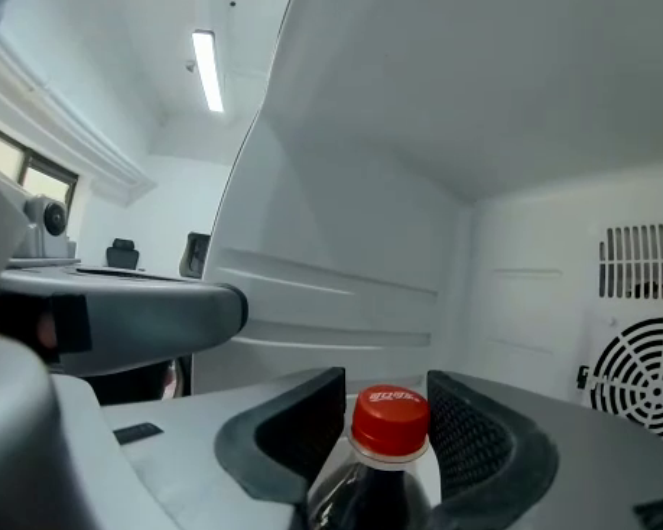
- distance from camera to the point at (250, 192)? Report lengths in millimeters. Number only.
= 149
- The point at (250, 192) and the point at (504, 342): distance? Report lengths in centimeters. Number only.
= 22.5
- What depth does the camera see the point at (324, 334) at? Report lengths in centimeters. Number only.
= 16.4
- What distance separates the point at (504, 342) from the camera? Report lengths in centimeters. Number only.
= 13.5
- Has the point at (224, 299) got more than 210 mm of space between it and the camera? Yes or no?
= No
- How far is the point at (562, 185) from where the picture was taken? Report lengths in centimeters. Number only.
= 10.0
